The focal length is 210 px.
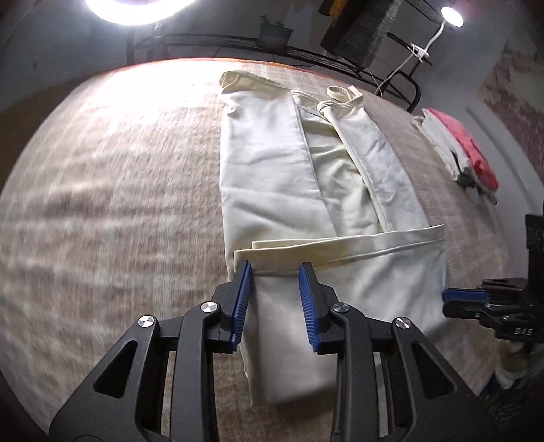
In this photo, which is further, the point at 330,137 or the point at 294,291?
the point at 330,137

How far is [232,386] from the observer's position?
9.0cm

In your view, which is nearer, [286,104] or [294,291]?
[294,291]

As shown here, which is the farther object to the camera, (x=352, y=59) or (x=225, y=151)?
(x=352, y=59)

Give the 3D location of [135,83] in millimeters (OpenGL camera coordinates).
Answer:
(-220, 212, -228)

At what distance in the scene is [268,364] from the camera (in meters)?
0.099

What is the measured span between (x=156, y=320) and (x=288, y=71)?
0.430m

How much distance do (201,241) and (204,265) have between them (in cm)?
1.7

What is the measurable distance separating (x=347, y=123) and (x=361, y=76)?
39.17 inches

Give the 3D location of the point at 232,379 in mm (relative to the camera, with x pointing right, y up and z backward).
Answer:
(-24, -96, -93)

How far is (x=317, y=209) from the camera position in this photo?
0.159m

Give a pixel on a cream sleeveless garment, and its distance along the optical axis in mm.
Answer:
(306, 190), 165 mm

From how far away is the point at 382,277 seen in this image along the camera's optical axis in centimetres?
14.3

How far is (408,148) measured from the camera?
0.296 m

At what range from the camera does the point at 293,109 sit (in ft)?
0.702

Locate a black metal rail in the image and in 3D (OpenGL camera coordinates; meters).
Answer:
(238,44), at (-0.148, 0.731, -0.663)

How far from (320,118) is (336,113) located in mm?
35

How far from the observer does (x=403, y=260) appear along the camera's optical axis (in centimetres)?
15.5

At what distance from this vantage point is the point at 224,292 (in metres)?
0.091
